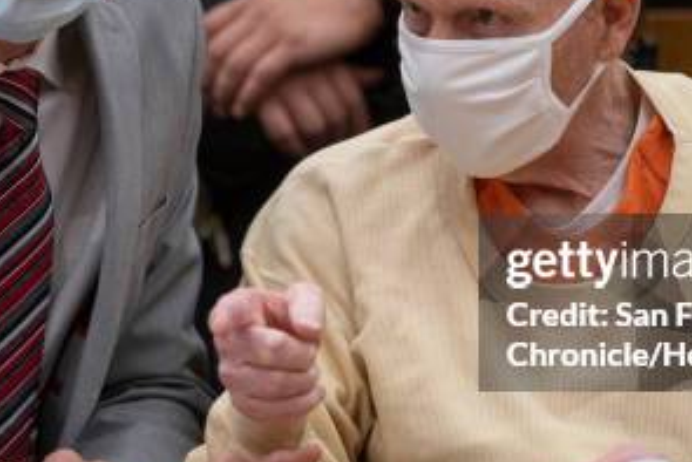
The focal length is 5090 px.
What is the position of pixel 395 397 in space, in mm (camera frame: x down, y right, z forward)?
(172, 51, 5258)

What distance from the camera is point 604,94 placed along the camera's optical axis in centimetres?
561

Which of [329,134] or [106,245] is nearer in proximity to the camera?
[106,245]

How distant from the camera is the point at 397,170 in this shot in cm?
556

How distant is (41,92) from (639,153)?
66 centimetres

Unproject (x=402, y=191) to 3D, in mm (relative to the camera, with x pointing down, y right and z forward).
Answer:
(-43, 61, 5523)

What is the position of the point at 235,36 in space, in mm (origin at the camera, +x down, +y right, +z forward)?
(-254, -144, 6630)

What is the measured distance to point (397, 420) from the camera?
17.3ft

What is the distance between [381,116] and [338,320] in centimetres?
142

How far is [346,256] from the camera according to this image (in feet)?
17.9

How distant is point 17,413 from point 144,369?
0.35 meters

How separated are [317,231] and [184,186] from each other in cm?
43

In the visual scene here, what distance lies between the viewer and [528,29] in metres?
5.41

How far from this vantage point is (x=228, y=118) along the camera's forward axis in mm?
6749

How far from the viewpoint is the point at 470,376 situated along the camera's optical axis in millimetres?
5296

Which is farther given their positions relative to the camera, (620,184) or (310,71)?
(310,71)

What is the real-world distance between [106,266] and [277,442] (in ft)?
1.85

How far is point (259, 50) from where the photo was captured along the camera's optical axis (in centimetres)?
658

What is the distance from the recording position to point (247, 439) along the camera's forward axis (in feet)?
16.1

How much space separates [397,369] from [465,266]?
0.19 metres

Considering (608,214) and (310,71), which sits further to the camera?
(310,71)
